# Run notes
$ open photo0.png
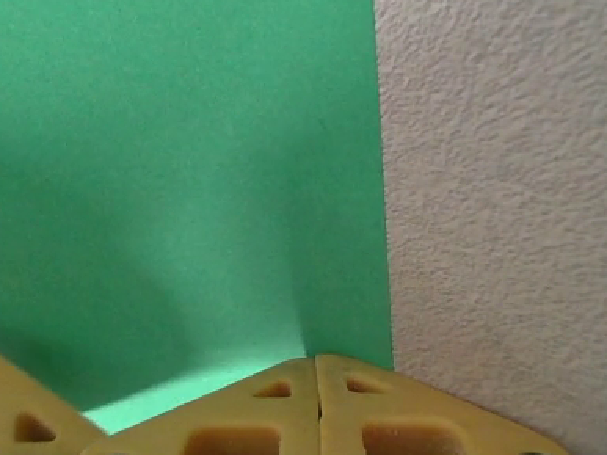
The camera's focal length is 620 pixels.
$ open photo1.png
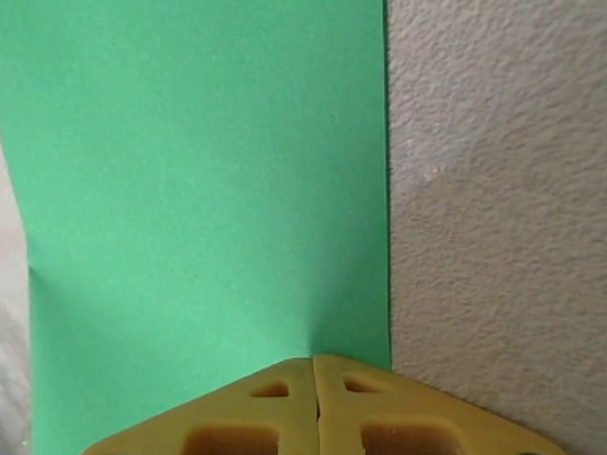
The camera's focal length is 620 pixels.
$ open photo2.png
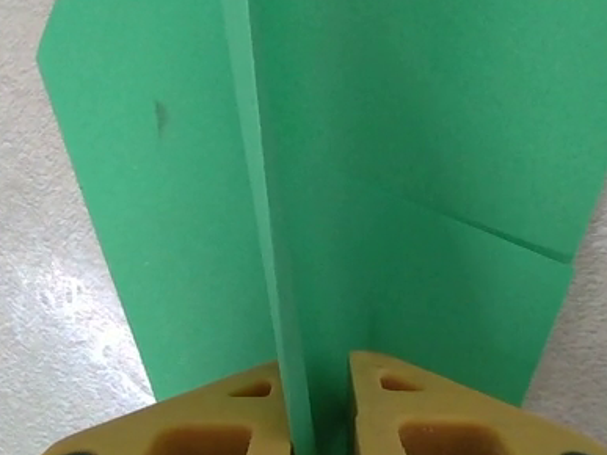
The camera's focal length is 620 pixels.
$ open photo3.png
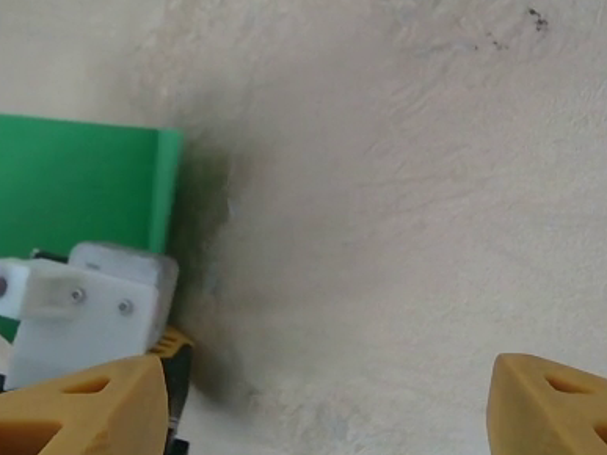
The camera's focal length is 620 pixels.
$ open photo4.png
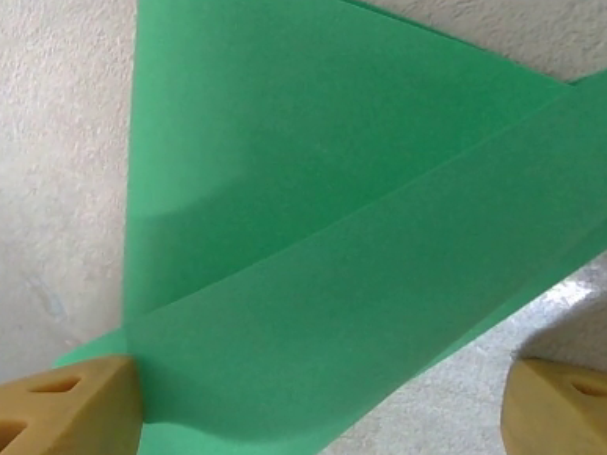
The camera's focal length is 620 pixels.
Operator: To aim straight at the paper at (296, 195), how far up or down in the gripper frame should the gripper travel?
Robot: 2.6 centimeters up.
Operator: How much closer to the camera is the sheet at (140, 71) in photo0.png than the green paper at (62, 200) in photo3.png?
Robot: 23.5 centimeters.
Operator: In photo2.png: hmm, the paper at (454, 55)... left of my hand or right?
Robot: Right.
